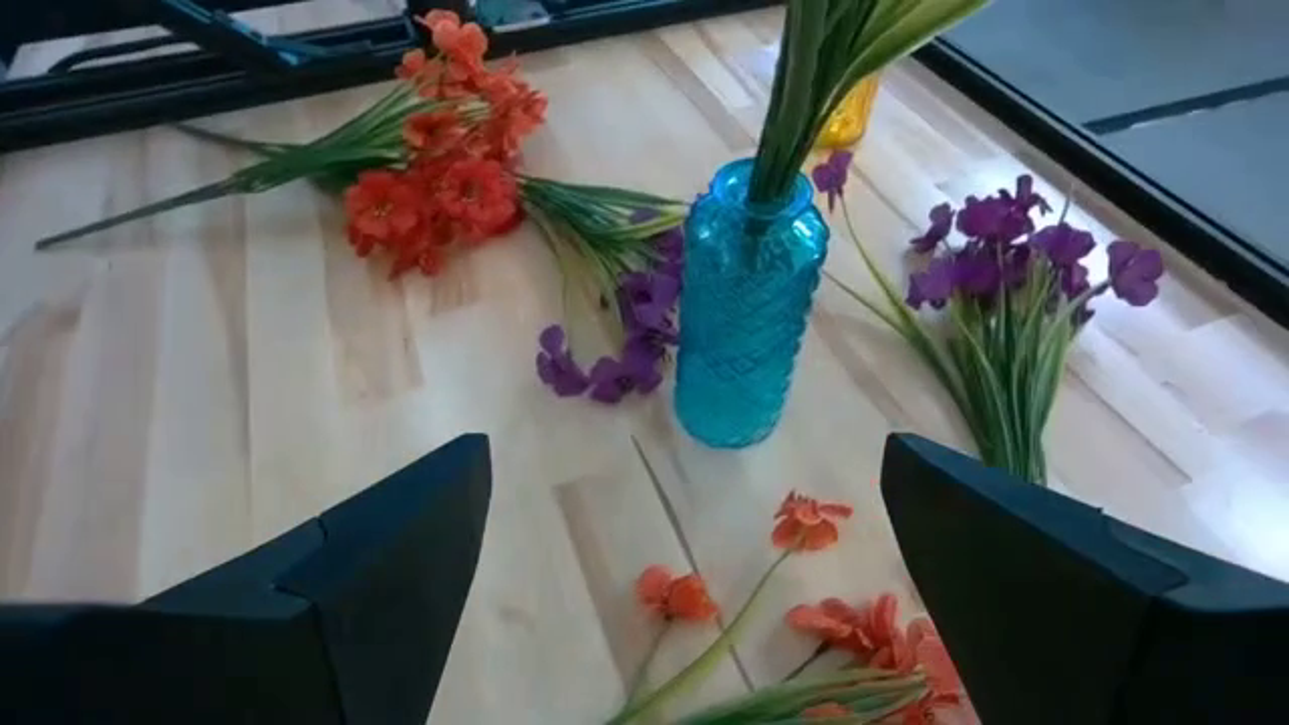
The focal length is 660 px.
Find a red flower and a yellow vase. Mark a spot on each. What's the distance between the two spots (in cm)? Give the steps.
Red flower: pixel (808, 526), depth ≈ 26.8 cm
Yellow vase: pixel (852, 119), depth ≈ 46.2 cm
Difference across the image ≈ 25.0 cm
Depth difference = 46.2 − 26.8 = 19.4 cm
Distance = √(difference across the image² + depth difference²) = √(25.0² + 19.4²) = 31.6 cm
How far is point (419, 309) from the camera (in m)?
0.376
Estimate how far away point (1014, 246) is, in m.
0.348
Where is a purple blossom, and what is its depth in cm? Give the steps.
Pixel: (560, 373)
Edges: (542, 335), (572, 396)
Span in pixels = √((572 − 542)² + (396 − 335)²) = 68 px
Physical span ≈ 3.6 cm
Distance from the camera = focal length × physical span ÷ span in pixels = 660 × 3.6 ÷ 68 = 34.9 cm
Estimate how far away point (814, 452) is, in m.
0.314
